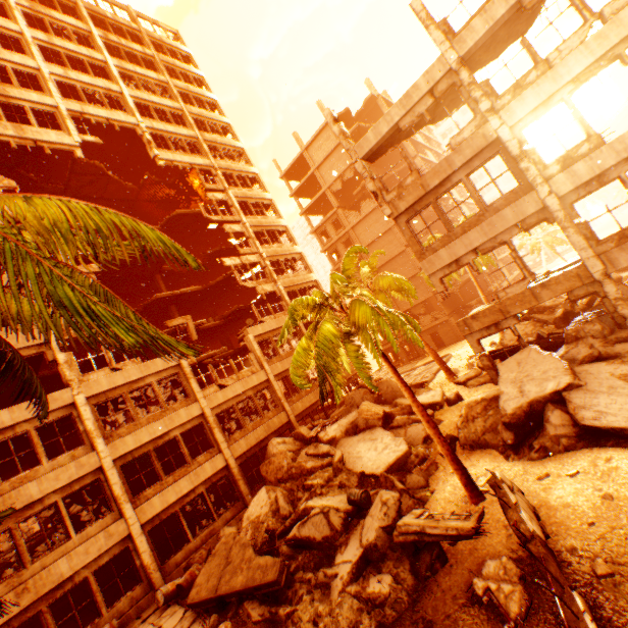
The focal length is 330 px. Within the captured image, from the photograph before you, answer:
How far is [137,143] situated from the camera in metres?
25.9

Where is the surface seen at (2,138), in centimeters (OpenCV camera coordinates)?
(-1667, -942, 1749)

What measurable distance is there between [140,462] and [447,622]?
2067 centimetres

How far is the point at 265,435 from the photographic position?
64.3ft

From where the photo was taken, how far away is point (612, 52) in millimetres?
9657

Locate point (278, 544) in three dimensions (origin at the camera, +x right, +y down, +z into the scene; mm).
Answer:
(-1126, 7404, 10488)

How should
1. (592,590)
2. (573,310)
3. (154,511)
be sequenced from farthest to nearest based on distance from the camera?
(573,310) → (154,511) → (592,590)

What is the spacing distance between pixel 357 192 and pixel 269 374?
2799 centimetres

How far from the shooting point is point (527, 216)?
38.4 ft

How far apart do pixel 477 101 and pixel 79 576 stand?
22.8 m

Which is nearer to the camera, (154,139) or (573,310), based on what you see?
(573,310)

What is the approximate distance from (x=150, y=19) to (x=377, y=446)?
42758mm

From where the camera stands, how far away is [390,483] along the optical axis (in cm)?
1213

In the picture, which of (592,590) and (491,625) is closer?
(592,590)

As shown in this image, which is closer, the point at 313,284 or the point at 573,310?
the point at 573,310

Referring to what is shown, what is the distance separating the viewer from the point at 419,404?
1062 centimetres

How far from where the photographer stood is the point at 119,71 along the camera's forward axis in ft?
84.2

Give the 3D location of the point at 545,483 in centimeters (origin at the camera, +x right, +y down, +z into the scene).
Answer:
(583, 427, 820)

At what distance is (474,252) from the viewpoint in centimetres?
1309

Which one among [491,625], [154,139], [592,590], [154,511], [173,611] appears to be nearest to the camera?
[592,590]

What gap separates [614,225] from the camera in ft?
225

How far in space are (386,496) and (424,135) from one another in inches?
2086

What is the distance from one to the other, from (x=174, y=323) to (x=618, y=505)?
21.7 m
